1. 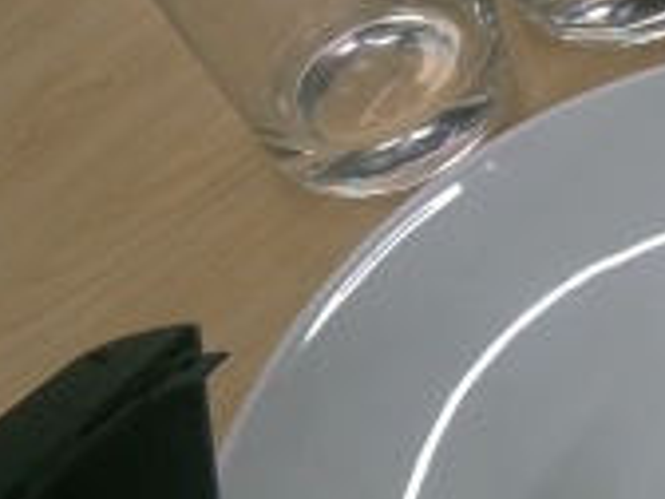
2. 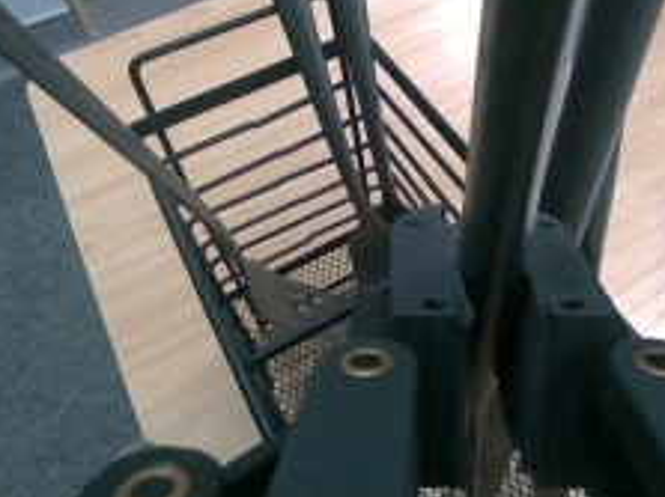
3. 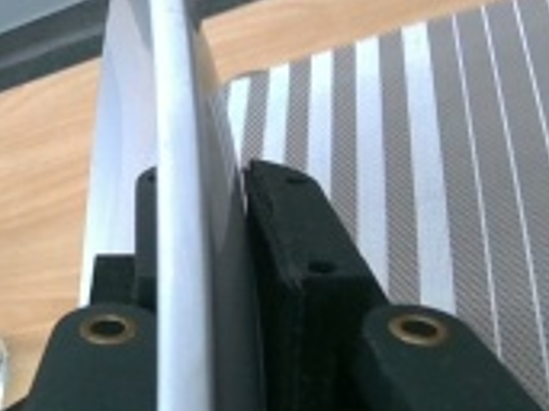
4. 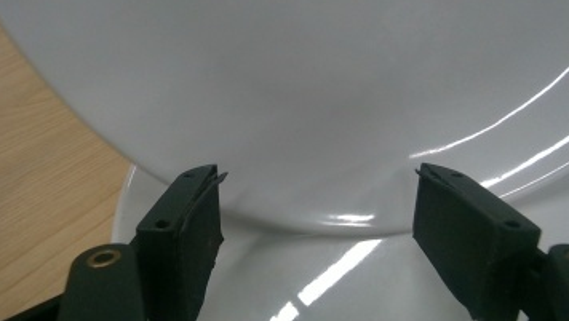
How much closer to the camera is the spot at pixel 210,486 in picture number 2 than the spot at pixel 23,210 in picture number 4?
0.095 m.
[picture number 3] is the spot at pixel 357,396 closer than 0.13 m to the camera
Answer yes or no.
Yes.
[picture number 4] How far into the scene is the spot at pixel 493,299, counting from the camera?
0.068 m.
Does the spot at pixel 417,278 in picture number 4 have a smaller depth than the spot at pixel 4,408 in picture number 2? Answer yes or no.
Yes.
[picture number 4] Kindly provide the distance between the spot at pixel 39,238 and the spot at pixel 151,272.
0.114 m.
